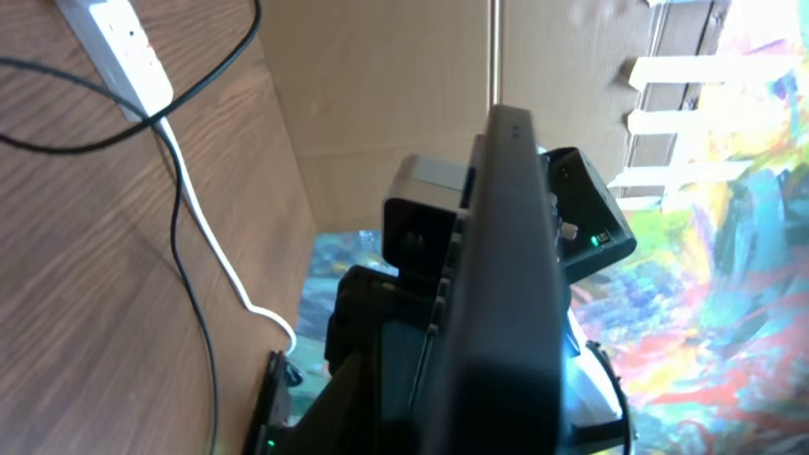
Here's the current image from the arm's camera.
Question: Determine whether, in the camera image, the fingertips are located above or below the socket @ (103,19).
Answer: below

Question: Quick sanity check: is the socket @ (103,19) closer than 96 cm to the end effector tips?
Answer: yes

